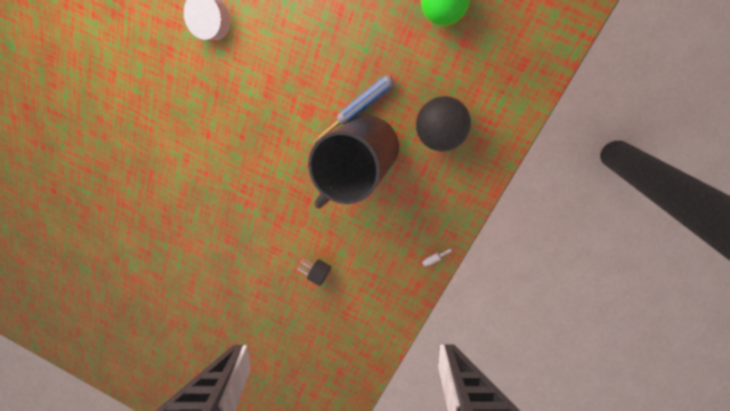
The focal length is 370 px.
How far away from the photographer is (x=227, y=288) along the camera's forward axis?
0.588 metres

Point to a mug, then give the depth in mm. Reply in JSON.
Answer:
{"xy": [353, 161], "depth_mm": 455}

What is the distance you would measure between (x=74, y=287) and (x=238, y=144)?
0.476 meters

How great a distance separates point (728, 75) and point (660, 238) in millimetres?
515

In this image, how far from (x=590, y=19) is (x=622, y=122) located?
1006 mm

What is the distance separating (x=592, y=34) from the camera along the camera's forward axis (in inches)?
13.88

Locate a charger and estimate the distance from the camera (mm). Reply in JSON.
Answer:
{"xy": [316, 271], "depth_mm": 500}

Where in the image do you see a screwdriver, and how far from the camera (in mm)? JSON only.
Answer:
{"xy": [362, 103], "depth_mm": 416}

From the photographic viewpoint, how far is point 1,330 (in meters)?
0.802

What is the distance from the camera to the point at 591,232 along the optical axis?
4.259 feet

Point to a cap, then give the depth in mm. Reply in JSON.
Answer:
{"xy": [207, 18], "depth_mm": 424}

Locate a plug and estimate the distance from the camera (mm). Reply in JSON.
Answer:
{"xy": [436, 257], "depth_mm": 466}

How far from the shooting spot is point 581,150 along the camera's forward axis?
1216 mm

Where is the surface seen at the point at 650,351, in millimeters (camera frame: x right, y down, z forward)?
(1071, 545, 1393)

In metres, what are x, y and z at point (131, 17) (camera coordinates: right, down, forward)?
(-0.294, -0.236, 0.468)

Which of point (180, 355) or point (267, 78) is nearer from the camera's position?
point (267, 78)

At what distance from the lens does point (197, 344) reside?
653 millimetres

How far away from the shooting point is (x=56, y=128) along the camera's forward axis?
0.563 metres

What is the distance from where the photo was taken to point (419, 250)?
47.9 centimetres

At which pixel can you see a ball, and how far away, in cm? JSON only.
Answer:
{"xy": [443, 123], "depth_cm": 36.1}

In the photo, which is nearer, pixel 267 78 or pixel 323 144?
pixel 323 144

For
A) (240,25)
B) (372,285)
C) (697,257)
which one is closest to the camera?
(240,25)

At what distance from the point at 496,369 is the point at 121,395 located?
4.552ft
